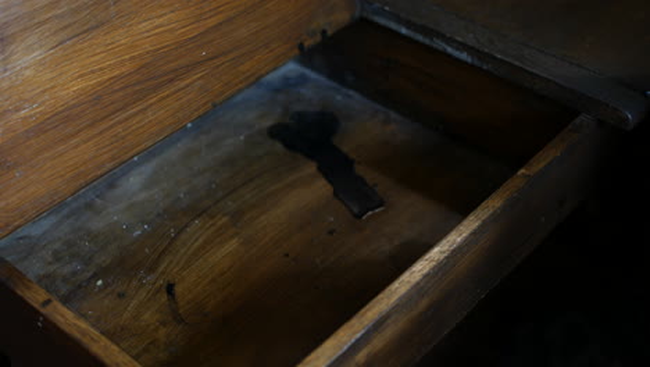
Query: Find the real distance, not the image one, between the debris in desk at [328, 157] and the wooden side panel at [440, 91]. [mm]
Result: 79 mm
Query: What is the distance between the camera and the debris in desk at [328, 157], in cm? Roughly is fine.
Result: The camera is 69 cm from the debris in desk at [328, 157].
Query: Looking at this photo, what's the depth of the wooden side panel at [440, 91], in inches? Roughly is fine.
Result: I'd say 27 in.
